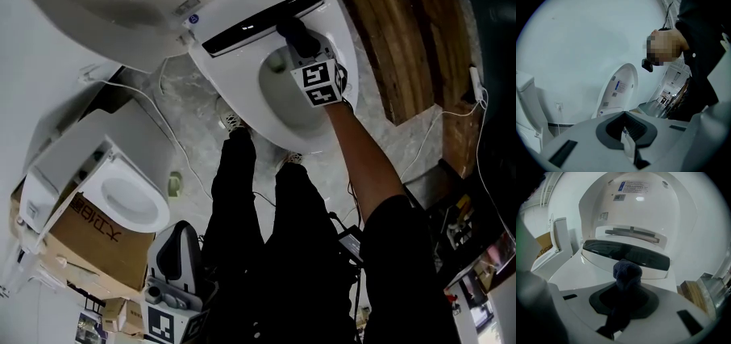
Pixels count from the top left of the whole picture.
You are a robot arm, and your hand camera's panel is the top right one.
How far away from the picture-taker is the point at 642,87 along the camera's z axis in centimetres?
98.9

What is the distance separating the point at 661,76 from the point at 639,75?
4.711 ft

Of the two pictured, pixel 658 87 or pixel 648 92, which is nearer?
pixel 648 92

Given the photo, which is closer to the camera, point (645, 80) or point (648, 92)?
point (645, 80)

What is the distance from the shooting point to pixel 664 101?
13.464 ft

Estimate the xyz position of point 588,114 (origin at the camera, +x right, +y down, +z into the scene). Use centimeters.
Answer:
(-35.6, 28.1, 40.6)

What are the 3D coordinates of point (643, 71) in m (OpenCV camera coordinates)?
(0.294, -0.228, 0.698)

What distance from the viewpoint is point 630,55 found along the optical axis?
0.42 metres

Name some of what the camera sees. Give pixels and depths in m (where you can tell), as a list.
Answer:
- pale wall (566, 50)
- raised lid (620, 88): 0.463 m

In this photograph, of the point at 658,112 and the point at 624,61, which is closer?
the point at 624,61

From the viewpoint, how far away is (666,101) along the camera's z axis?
3.88 m

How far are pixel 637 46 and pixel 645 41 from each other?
0.513 ft

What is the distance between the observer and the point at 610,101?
434 millimetres

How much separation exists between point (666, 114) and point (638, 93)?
9.051 ft

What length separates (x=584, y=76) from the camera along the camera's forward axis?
27.5 cm

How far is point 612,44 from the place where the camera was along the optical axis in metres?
0.29

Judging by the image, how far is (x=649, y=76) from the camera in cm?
92.9

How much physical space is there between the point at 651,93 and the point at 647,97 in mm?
228
